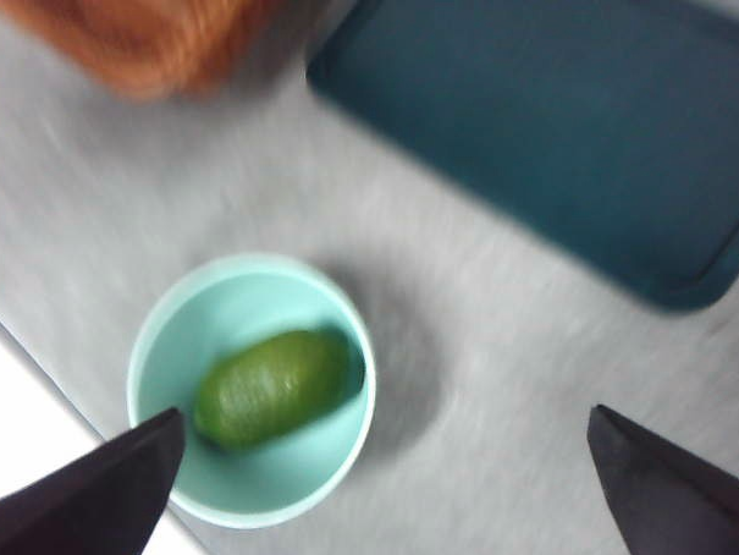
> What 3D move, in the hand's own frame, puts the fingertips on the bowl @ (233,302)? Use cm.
8.0 left, 3.7 down, 16.2 forward
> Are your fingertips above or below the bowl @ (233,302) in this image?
below
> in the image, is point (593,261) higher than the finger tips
yes
